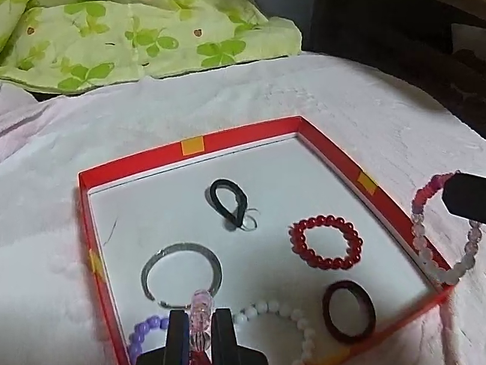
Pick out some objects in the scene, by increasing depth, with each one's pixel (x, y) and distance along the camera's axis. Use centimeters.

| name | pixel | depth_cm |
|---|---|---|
| red beaded bracelet | [300, 246] | 30.6 |
| black hair tie | [236, 219] | 33.3 |

